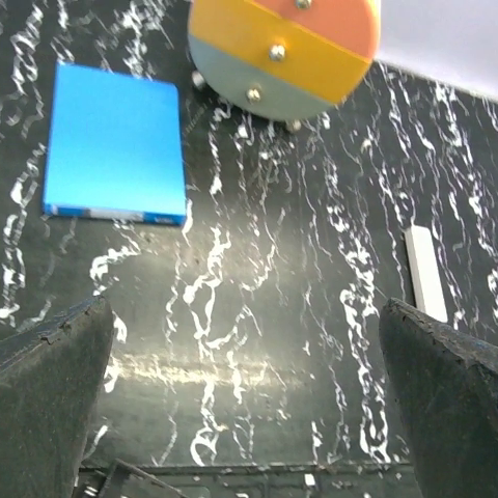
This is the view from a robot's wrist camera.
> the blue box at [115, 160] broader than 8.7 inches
No
